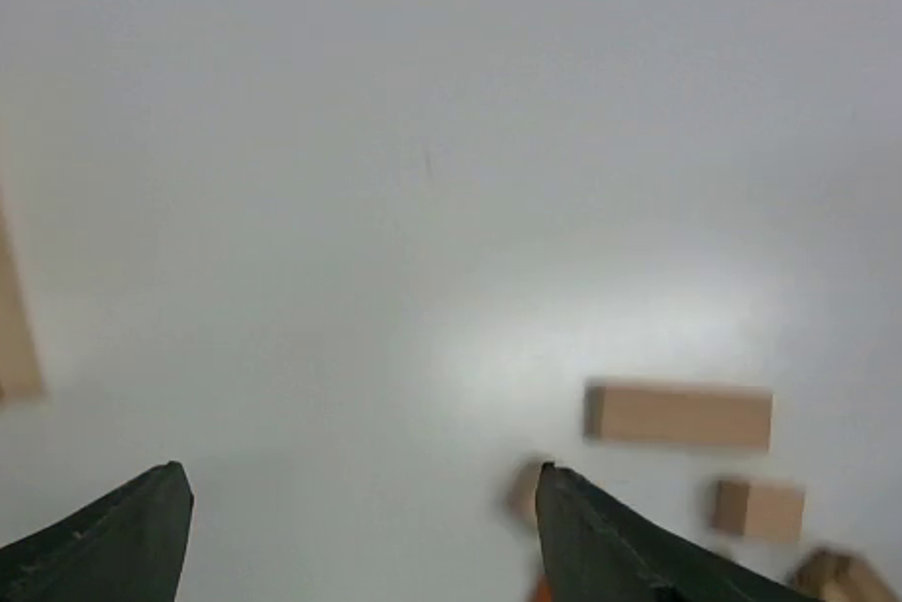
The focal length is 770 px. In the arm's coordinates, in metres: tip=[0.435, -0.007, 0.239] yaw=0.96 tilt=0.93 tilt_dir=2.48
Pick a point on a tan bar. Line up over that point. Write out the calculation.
Tan bar: at (677, 412)
Where the gripper would land: (346, 453)
Error right in the picture ≈ 0.165 m
Error up in the picture ≈ 0.019 m
Picture right, in the arm's axes = (cos(yaw), sin(yaw)) = (cos(0.96), sin(0.96)) = (0.574, 0.819)
Picture up, in the arm's axes = (-sin(yaw), cos(yaw)) = (-0.819, 0.574)
Move = error right × picture right + error up × picture up = 0.165 × (0.574, 0.819) + 0.019 × (-0.819, 0.574) = (0.079, 0.146) m
New position = tip + move = (0.435, -0.007) + (0.079, 0.146) = (0.514, 0.139) m
Length of the move = √(0.079² + 0.146²) = 0.166 m
Lined up before moving (within 0.02 m)? 0.166 ≥ 0.02, so no
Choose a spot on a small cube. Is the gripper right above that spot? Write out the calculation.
Small cube: at (759, 506)
Where the gripper would land: (346, 453)
Error right in the picture ≈ 0.197 m
Error up in the picture ≈ -0.027 m
Picture right, in the arm's axes = (cos(yaw), sin(yaw)) = (cos(0.96), sin(0.96)) = (0.574, 0.819)
Picture up, in the arm's axes = (-sin(yaw), cos(yaw)) = (-0.819, 0.574)
Move = error right × picture right + error up × picture up = 0.197 × (0.574, 0.819) + (-0.027) × (-0.819, 0.574) = (0.135, 0.146) m
New position = tip + move = (0.435, -0.007) + (0.135, 0.146) = (0.570, 0.139) m
Length of the move = √(0.135² + 0.146²) = 0.199 m
Lined up (within 0.02 m)? 0.199 ≥ 0.02, so no
